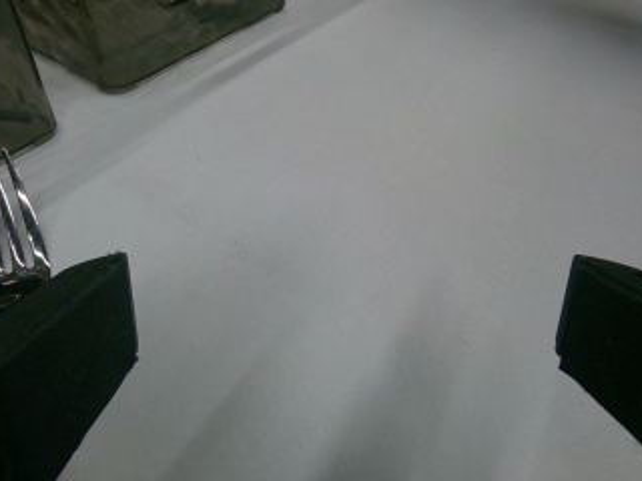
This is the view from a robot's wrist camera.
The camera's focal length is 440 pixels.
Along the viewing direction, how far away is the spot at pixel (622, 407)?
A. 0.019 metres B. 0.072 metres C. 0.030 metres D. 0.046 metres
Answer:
B
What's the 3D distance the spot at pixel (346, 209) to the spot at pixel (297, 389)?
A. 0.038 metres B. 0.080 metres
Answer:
B
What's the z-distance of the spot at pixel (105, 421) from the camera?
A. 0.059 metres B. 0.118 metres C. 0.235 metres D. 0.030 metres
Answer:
B
